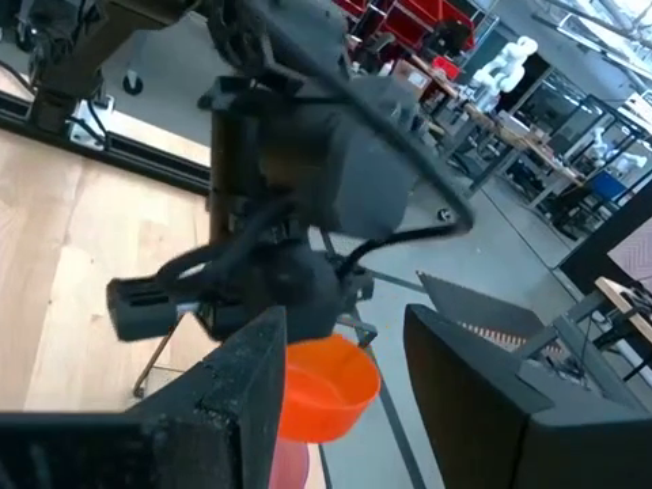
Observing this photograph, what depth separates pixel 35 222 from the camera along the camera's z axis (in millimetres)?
528

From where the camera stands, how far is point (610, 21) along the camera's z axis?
4.947 metres

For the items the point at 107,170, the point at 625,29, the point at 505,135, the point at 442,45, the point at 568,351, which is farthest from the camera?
the point at 625,29

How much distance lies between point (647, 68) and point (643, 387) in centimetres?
387.8

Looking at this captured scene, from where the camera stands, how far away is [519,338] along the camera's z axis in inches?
120.03

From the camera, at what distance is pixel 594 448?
0.156 ft

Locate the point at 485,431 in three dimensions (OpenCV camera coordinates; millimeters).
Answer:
(25, 29, 69)

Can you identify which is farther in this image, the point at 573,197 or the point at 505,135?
the point at 573,197

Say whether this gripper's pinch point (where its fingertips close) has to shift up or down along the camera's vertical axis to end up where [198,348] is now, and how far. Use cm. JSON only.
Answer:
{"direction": "down", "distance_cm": 11.3}

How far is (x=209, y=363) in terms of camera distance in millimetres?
71

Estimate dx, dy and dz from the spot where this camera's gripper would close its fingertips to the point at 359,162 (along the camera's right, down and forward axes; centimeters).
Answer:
(1.1, -5.8, 9.8)

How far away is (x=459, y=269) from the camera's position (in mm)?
3377

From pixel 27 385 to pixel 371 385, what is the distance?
32.4 cm

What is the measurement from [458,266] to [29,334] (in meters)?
3.250

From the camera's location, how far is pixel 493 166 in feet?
12.761

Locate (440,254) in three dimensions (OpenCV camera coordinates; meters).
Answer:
(0.863, 0.079, 3.379)

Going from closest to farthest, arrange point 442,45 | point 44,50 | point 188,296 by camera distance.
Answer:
point 188,296 < point 44,50 < point 442,45

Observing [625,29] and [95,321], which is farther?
[625,29]

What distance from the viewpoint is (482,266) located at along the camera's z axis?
367.6 centimetres

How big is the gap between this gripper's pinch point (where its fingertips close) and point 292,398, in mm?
223

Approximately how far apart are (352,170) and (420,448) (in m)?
1.920

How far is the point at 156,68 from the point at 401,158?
324.1cm

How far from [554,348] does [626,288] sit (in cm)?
55.6

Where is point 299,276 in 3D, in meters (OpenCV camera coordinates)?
(-0.015, 0.018, 0.247)

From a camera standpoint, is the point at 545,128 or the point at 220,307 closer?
the point at 220,307

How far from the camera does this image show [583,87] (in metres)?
5.229

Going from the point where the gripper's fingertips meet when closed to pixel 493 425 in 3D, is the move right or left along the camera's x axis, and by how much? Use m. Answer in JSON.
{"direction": "right", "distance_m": 0.021}
